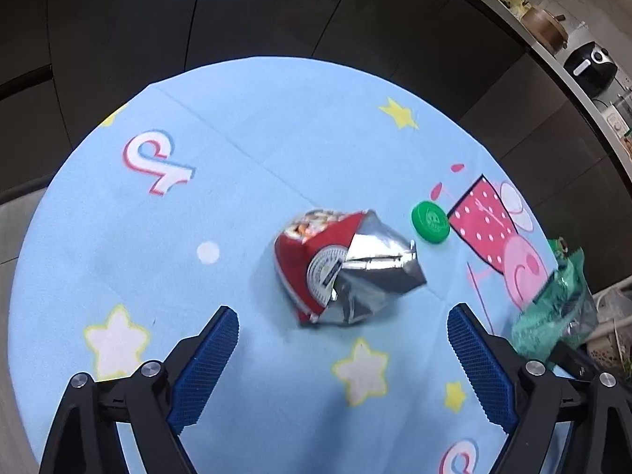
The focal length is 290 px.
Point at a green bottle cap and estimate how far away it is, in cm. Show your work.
Location: (429, 218)
Edge pixels: (415, 206), (446, 237)
Apparent size = sqrt((446 - 415)**2 + (237 - 206)**2) = 44 px
Actual size ~ 3.7 cm
Distance = focal length * actual size / apparent size = 290 * 3.7 / 44 = 24.4 cm
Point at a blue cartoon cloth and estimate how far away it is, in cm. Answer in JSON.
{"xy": [364, 426], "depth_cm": 14.0}
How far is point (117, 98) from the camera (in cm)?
46.9
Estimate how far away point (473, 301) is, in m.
0.223
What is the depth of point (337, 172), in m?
0.220
